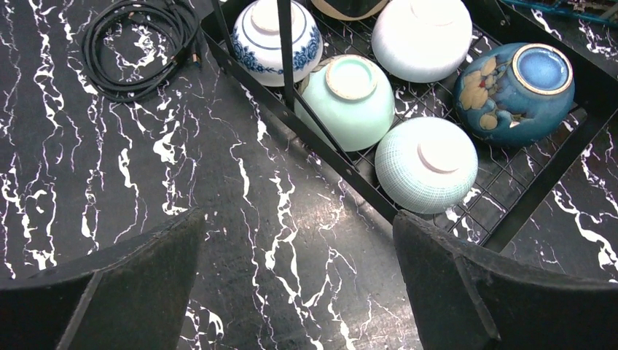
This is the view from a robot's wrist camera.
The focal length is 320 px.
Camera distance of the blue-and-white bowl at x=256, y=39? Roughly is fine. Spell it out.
Thirty-six centimetres
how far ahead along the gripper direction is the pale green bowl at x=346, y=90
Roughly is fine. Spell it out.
Nineteen centimetres
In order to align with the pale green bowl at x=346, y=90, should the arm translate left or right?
Right
